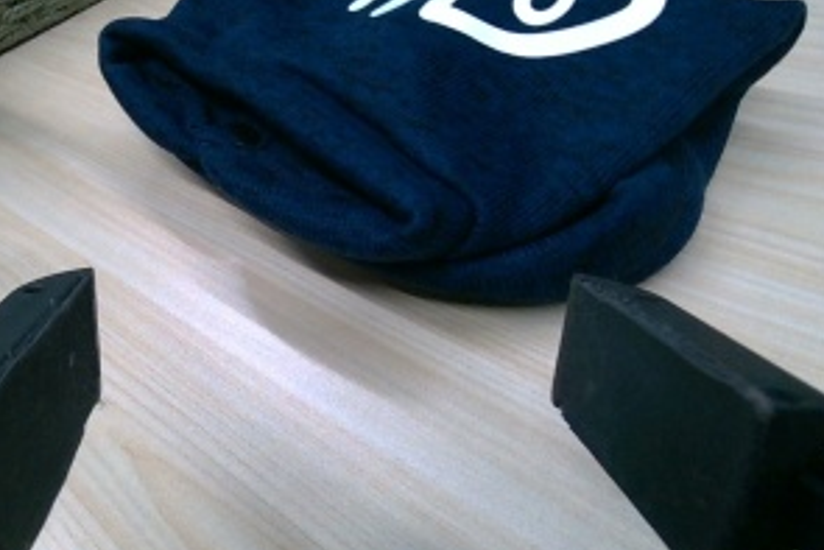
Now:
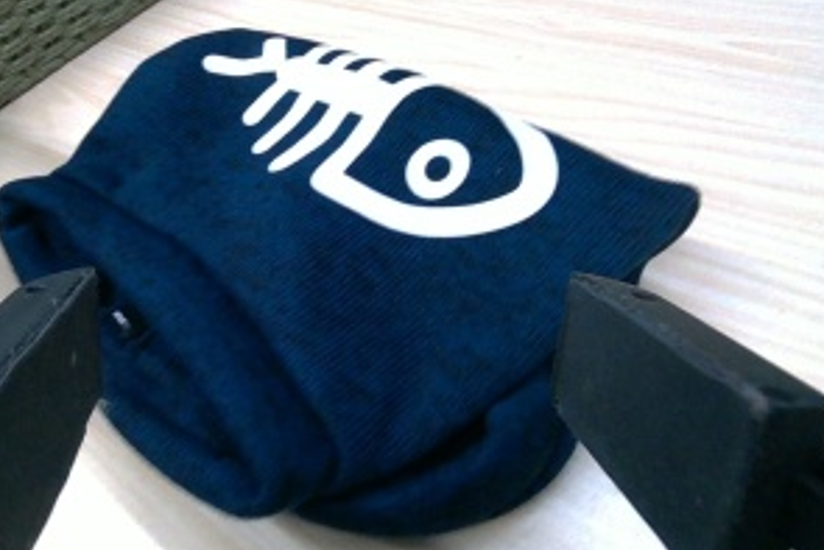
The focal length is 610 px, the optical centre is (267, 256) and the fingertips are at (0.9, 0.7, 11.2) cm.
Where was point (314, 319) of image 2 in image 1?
[437, 112]
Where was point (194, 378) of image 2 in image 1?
[325, 151]
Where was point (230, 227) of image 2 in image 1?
[341, 49]
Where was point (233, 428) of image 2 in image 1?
[373, 179]
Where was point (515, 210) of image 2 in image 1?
[626, 25]
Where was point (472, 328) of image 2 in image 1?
[589, 124]
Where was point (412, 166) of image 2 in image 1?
out of view
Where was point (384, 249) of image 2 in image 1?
[495, 67]
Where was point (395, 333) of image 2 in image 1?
[512, 132]
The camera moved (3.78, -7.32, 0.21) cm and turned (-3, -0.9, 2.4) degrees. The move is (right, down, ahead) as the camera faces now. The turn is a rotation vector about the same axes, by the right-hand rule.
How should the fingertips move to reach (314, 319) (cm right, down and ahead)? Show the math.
Same point in image 1: (437, 112)
Lens distortion: small
With the camera's turn undone = (437, 112) rotated by (3, 0.9, -2.4) degrees = (443, 70)
Disparity in y = 70 − 319 = -249 px
Pixels from centre = 70 − 256 = -186 px
Depth = (focal length × move down − pixels from centre × move ahead) ÷ disparity = (610 × (-7.32) − (-186) × 0.21) ÷ (-249) = (-4465.2 − (-39.06)) ÷ (-249) = -4426.14 ÷ (-249) = 17.8 cm
Right of the camera = (x − centre x) × depth ÷ focal length = (314 − 267) × 17.8 ÷ 610 = 1.4 cm
Down from the camera = (y − centre y) × depth ÷ focal length = (319 − 256) × 17.8 ÷ 610 = 1.8 cm
Offset = (right, down, depth) − fingertips = (1.4, 1.8, 17.8) − (0.9, 0.7, 11.2) = (0.5, 1.1, 6.6) cm
Between the fingers? no
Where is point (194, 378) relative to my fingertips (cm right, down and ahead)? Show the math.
Same point in image 1: (325, 151)
Lens distortion: small
With the camera's turn undone = (325, 151) rotated by (3, 0.9, -2.4) degrees = (330, 115)
Disparity in y = 115 − 378 = -263 px
Pixels from centre = 115 − 256 = -141 px
Depth = (focal length × move down − pixels from centre × move ahead) ÷ disparity = (610 × (-7.32) − (-141) × 0.21) ÷ (-263) = (-4465.2 − (-29.61)) ÷ (-263) = -4435.59 ÷ (-263) = 16.9 cm
Right of the camera = (x − centre x) × depth ÷ focal length = (194 − 267) × 16.9 ÷ 610 = -2.0 cm
Down from the camera = (y − centre y) × depth ÷ focal length = (378 − 256) × 16.9 ÷ 610 = 3.4 cm
Offset = (right, down, depth) − fingertips = (-2.0, 3.4, 16.9) − (0.9, 0.7, 11.2) = (-2.9, 2.7, 5.7) cm
Between the fingers? no
